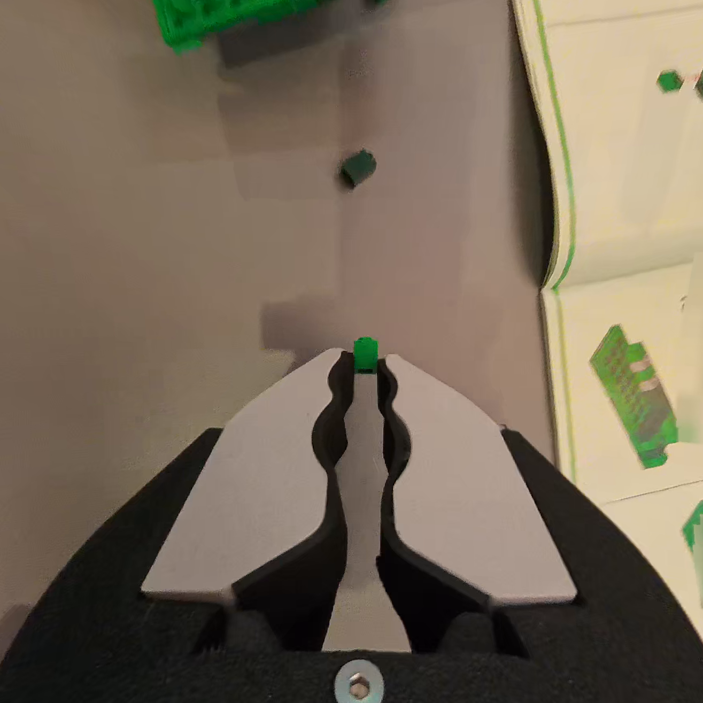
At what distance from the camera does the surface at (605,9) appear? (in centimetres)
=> 17 cm
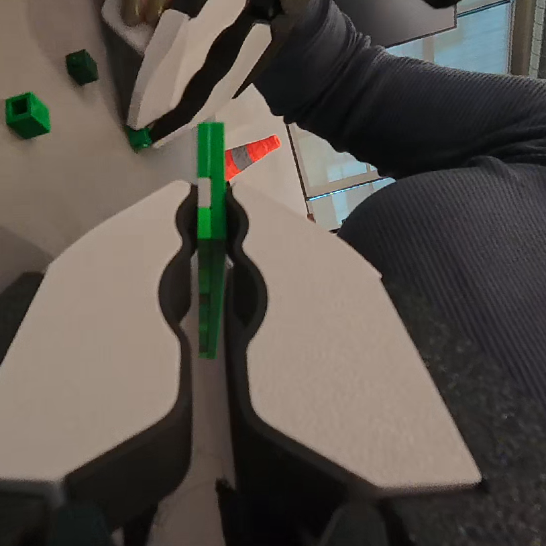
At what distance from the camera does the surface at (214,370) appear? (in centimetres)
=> 31 cm
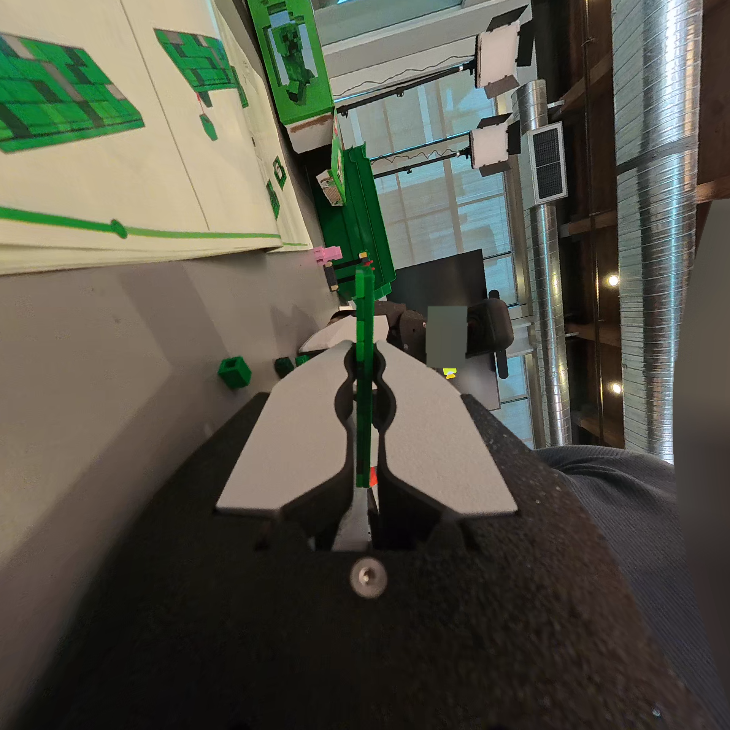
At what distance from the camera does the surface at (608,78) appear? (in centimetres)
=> 264 cm
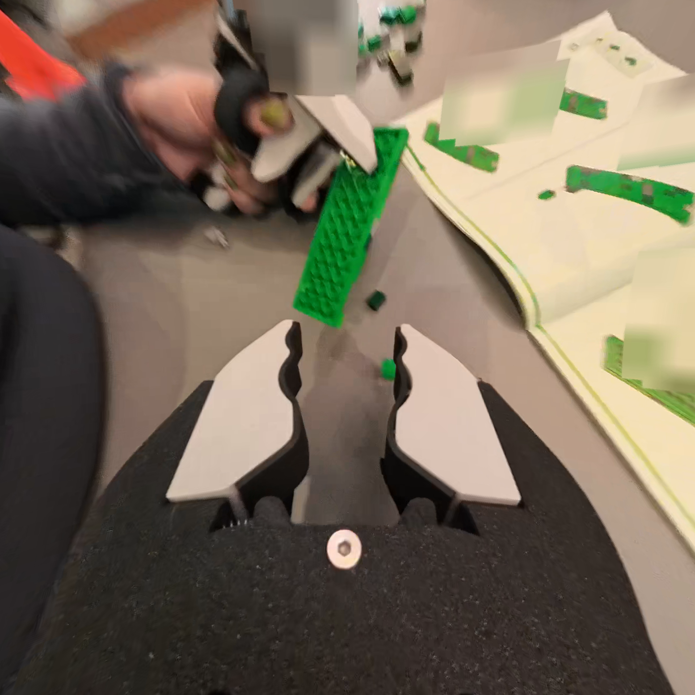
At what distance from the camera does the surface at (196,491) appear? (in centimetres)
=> 6 cm
